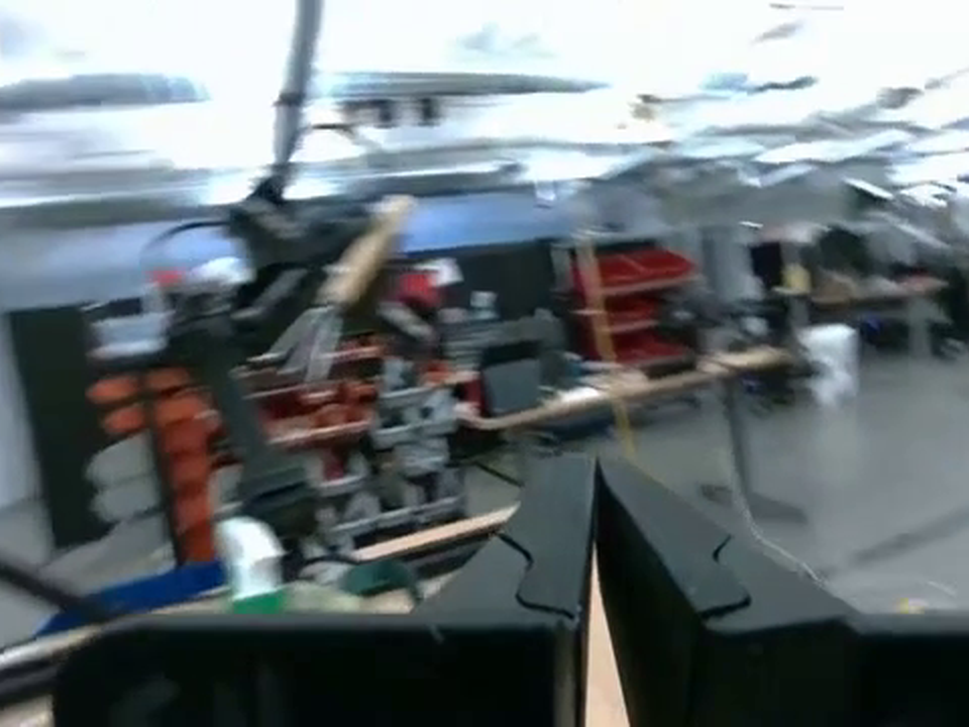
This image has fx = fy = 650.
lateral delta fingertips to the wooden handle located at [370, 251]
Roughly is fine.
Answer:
Left by 12 cm.
